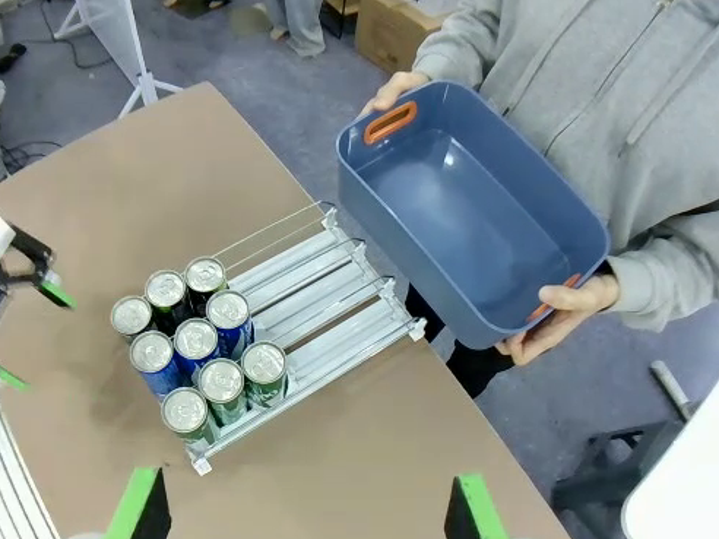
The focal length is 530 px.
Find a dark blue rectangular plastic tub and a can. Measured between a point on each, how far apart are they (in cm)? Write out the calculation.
Dark blue rectangular plastic tub: pixel (463, 203), depth ≈ 61.2 cm
Can: pixel (227, 310), depth ≈ 61.5 cm
Difference in the image plane ≈ 31.7 cm
Depth difference = 61.5 - 61.2 = 0.3 cm
Distance = √(difference in the image plane² + depth difference²) = √(31.7² + 0.3²) = 31.7 cm
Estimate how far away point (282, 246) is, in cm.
81.4
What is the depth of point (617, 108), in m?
0.44
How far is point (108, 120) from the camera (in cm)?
201.2
